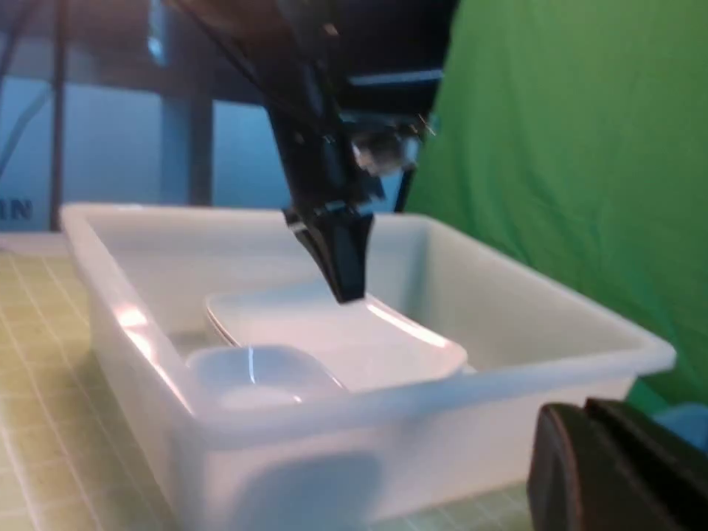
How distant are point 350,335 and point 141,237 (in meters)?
0.270

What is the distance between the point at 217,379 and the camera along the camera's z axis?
560 mm

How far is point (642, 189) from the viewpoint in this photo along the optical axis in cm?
72.4

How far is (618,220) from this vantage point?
2.464 ft

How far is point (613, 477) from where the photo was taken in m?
0.086

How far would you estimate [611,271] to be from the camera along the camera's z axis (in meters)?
0.761

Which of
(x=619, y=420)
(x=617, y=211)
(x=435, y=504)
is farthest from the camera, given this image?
(x=617, y=211)

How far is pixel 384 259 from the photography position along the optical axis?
2.853ft

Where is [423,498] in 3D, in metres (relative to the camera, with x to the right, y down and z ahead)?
(0.054, 0.181, 0.517)

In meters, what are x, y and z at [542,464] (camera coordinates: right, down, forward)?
(0.029, 0.030, 0.102)

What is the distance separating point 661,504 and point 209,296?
0.672m

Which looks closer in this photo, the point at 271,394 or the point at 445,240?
the point at 271,394

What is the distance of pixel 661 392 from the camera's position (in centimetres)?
71.3

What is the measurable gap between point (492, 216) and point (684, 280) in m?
0.280

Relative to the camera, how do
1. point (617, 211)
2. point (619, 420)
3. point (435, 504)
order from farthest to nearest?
point (617, 211), point (435, 504), point (619, 420)

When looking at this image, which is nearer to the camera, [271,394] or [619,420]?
[619,420]

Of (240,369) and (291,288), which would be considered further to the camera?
(291,288)

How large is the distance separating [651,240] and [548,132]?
0.191m

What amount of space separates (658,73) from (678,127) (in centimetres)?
6.3

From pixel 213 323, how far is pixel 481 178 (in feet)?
1.407

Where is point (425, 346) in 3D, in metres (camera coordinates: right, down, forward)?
(0.085, 0.097, 0.798)

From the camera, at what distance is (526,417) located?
537 mm

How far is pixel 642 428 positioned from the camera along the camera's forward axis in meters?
0.098
